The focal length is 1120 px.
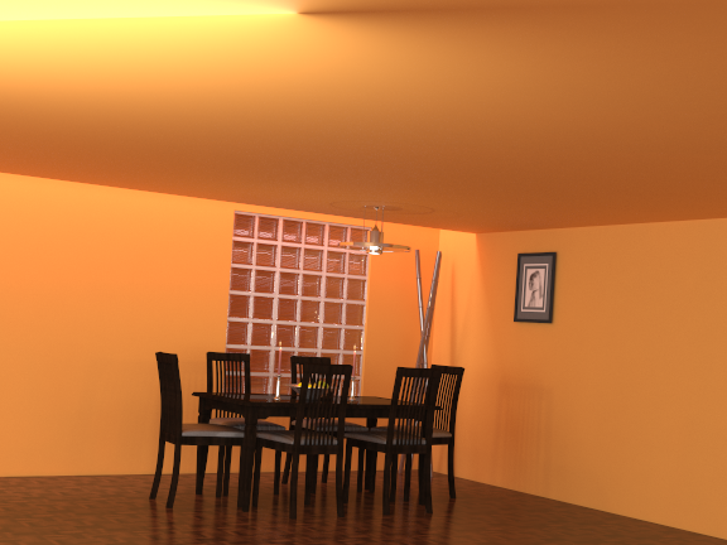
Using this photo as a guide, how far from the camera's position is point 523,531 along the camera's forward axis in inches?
225

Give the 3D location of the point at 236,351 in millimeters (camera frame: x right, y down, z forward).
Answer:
(-833, 519, 7333)

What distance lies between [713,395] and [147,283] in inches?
135

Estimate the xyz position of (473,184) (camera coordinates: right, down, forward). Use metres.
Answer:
(0.53, -0.42, 5.39)

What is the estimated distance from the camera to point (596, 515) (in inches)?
253

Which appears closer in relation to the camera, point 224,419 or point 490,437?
point 224,419

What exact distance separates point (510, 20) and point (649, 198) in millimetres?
3072

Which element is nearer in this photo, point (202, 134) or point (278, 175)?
point (202, 134)

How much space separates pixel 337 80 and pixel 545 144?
114cm

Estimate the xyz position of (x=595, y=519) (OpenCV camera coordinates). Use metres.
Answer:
(1.31, 1.40, 6.28)

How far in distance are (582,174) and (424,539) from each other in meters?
1.88

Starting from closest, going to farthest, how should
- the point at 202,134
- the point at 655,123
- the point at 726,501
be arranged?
the point at 655,123
the point at 202,134
the point at 726,501

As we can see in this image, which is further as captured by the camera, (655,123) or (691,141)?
(691,141)

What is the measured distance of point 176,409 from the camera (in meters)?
5.82

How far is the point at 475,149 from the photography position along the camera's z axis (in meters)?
4.39

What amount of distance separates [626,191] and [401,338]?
3.04m

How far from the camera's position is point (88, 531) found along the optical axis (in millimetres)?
4988

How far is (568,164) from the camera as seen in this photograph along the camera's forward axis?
461 centimetres

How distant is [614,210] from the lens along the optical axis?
603 cm

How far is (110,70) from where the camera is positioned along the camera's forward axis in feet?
11.1

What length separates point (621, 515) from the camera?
649 centimetres

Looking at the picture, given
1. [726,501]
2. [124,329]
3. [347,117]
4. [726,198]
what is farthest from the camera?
[124,329]

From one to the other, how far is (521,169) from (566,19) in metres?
2.27
